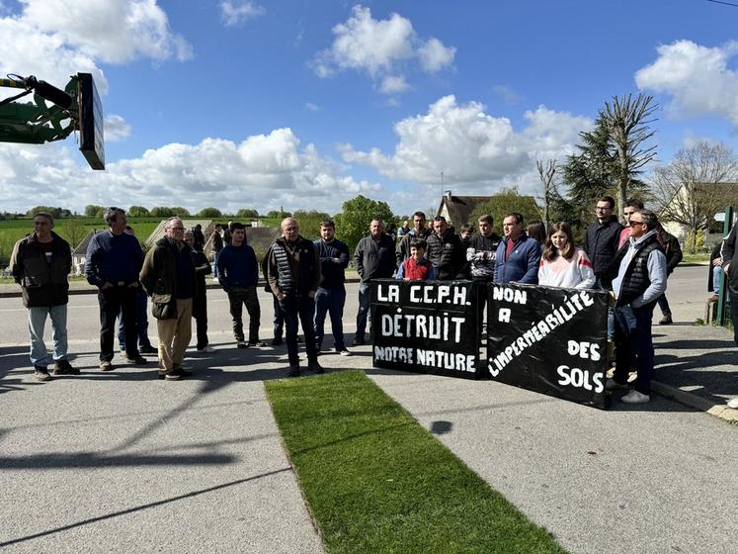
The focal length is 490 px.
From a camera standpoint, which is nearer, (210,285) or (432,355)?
(432,355)

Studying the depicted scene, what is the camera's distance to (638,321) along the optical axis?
484cm

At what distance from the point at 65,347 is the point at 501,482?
18.1 feet

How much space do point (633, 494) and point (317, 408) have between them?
270cm

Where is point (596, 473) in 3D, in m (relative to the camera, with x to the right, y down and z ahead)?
(1.58, 1.37, 3.42)

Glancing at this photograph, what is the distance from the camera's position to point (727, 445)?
3855 millimetres

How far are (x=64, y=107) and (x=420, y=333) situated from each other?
215 inches

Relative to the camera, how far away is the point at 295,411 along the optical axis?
4656mm

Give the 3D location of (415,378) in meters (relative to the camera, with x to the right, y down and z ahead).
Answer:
(0.55, 1.20, 5.84)

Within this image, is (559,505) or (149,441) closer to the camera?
(559,505)

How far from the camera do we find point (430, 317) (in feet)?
19.6

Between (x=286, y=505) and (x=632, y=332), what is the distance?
12.4 ft

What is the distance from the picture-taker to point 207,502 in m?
3.10

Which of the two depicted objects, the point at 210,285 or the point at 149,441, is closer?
the point at 149,441

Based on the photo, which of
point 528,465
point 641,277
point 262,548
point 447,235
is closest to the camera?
point 262,548

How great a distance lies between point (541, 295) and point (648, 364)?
1.21 metres

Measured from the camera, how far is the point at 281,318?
25.2 ft

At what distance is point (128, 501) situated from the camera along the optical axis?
10.3 ft

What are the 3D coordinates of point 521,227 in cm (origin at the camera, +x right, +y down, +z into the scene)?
(198, -65, 639)

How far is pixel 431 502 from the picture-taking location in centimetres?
302

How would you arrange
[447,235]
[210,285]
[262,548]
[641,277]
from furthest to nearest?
1. [210,285]
2. [447,235]
3. [641,277]
4. [262,548]

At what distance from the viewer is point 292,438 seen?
401cm

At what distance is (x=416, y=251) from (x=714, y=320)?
5.76 metres
